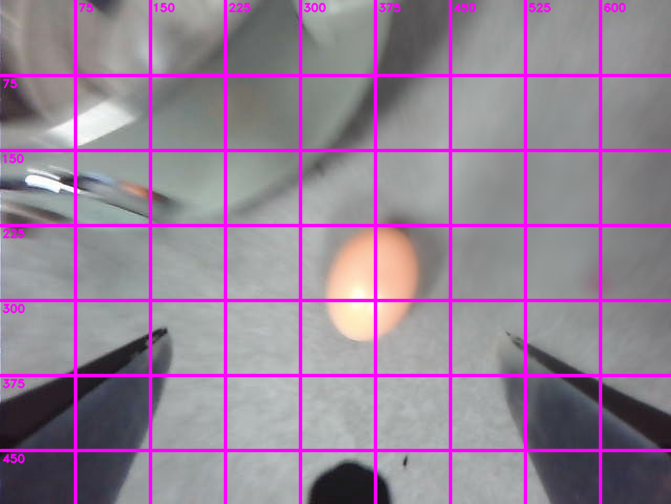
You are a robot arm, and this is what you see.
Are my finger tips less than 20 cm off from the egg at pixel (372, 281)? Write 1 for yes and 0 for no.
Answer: 1
